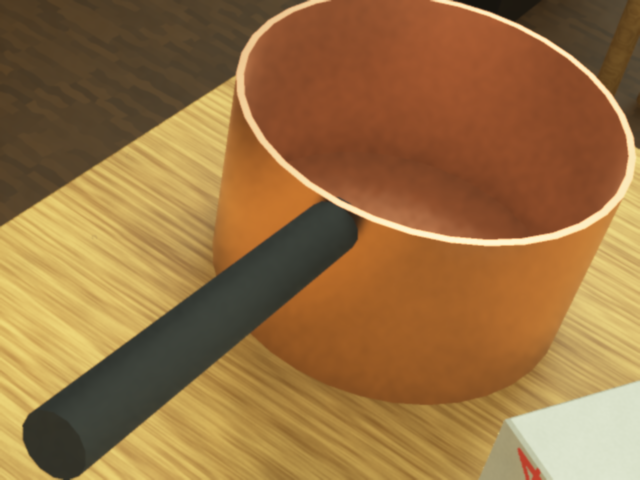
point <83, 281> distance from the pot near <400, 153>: 18.4 centimeters
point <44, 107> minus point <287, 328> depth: 119.1 centimeters
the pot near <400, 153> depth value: 66.6 centimeters
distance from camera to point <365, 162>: 65.9 centimeters
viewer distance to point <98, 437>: 36.0 centimeters
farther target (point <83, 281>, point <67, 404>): point <83, 281>
